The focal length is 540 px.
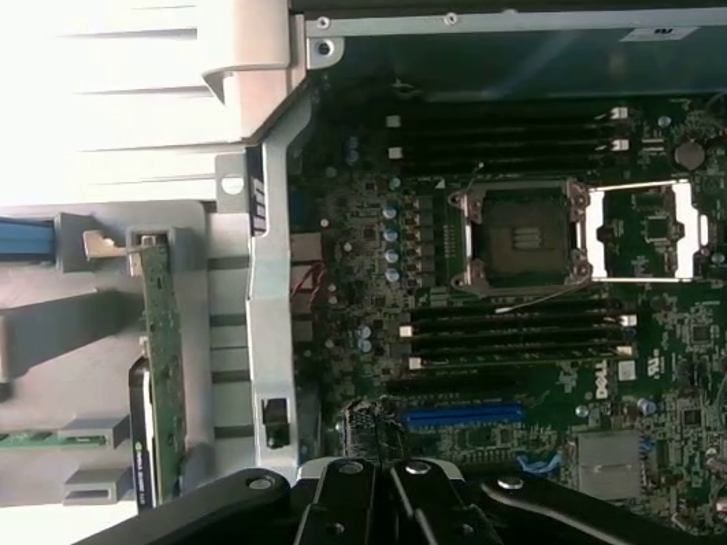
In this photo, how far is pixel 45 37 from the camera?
0.359 m

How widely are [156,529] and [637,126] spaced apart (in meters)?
0.382

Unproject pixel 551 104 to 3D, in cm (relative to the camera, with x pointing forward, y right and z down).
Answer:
(35.8, 12.4, -11.1)

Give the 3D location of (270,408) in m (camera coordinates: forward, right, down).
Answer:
(0.211, -0.036, 0.053)

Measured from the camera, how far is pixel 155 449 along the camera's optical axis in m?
0.297

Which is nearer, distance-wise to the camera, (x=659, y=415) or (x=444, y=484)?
(x=444, y=484)

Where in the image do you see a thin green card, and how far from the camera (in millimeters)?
(162, 355), 309 millimeters

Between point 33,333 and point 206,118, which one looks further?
point 206,118

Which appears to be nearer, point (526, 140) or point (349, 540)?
point (349, 540)

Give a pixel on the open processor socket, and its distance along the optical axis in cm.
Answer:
(522, 238), 36.3 cm

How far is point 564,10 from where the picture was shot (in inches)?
8.31

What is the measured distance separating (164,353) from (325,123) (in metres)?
0.176

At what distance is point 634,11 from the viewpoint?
21.2cm

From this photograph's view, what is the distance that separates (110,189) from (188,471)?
0.197m

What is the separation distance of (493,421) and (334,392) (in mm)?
110

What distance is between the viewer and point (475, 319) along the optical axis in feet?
1.187

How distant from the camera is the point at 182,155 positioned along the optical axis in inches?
14.51

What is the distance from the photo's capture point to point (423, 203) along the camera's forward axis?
1.161 ft

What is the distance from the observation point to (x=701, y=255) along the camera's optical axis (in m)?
0.367
